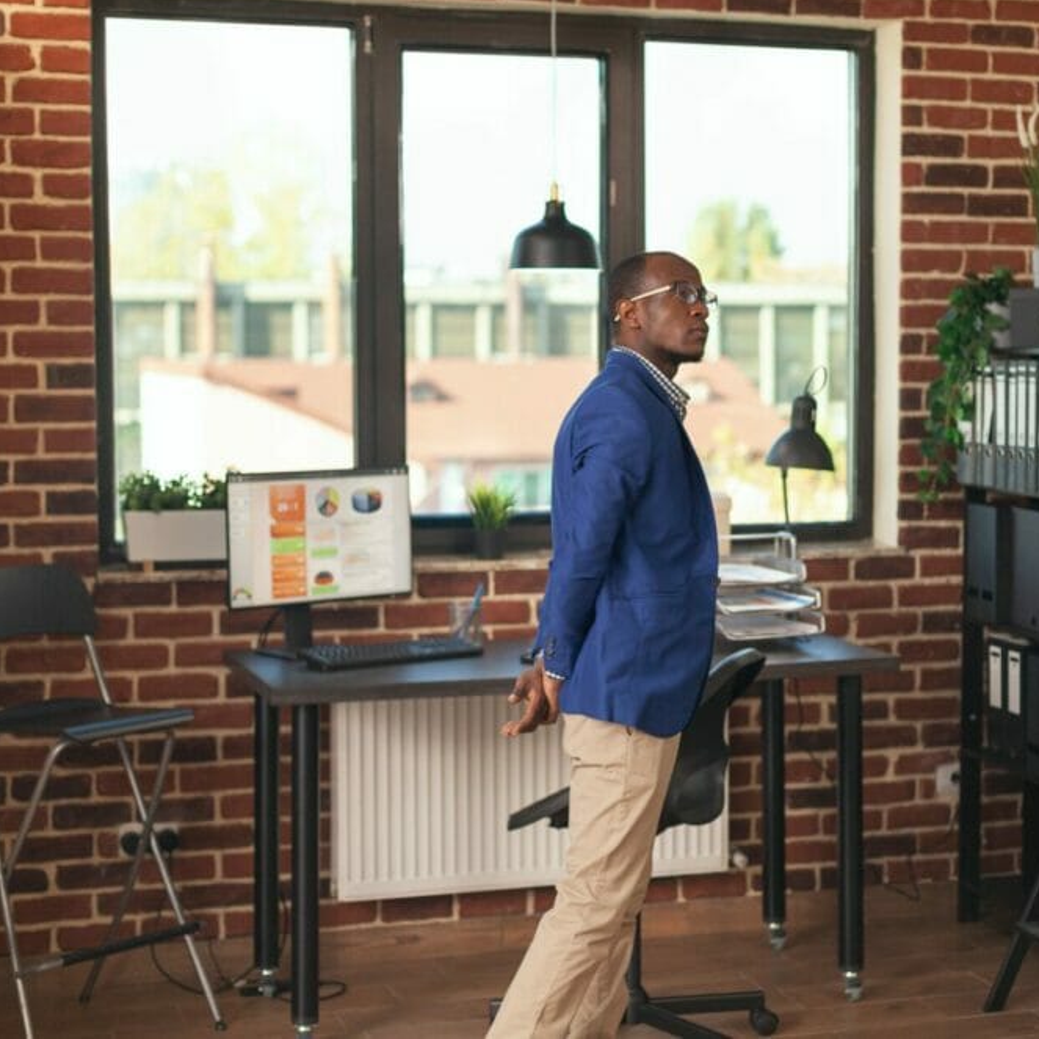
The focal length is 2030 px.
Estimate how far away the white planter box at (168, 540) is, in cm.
521.5
